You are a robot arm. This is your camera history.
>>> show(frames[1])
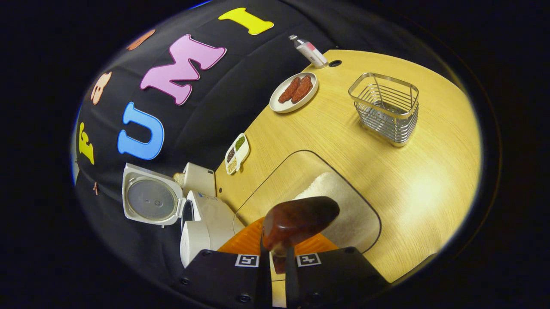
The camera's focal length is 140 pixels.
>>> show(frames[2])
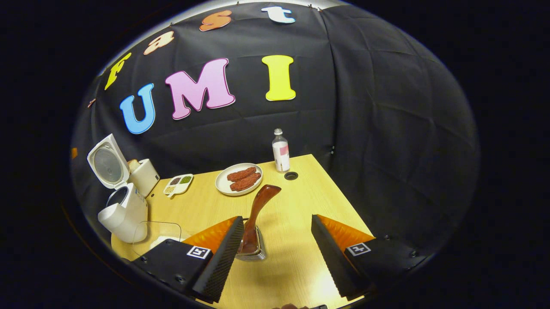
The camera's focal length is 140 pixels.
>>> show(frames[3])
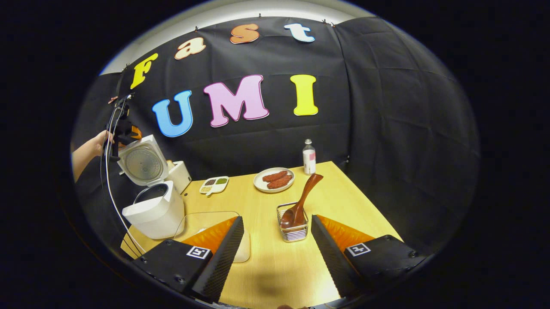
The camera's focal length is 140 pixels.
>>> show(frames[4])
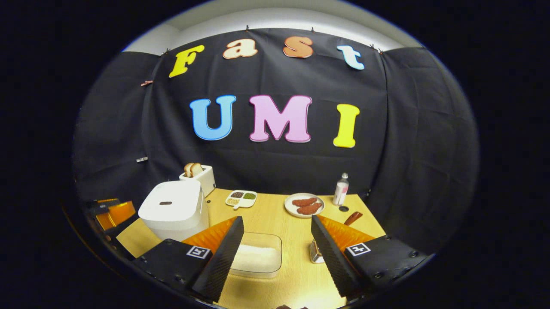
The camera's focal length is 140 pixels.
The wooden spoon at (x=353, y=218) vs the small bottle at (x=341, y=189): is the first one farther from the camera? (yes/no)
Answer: no
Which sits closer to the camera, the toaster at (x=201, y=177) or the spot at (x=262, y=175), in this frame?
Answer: the toaster at (x=201, y=177)
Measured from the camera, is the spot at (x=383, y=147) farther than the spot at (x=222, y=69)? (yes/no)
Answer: yes
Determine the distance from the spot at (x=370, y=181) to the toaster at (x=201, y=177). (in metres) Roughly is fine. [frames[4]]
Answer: 1.15m
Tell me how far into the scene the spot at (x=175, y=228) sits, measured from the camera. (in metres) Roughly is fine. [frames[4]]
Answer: 0.27m
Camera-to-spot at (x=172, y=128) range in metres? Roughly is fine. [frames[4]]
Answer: 0.68m
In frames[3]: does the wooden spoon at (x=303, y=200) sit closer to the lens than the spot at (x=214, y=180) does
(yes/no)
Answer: yes
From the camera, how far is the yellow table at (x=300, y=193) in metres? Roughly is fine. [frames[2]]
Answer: 0.44m
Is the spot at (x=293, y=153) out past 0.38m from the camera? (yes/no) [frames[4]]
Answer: yes
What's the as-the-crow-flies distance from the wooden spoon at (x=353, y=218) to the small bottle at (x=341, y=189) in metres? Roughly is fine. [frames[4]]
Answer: 0.31m
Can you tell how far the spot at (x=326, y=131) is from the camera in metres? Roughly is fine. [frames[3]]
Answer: 0.87m
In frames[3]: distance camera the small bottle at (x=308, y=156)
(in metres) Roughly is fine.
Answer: 0.63m
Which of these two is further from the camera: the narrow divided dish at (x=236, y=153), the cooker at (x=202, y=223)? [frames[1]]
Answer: the narrow divided dish
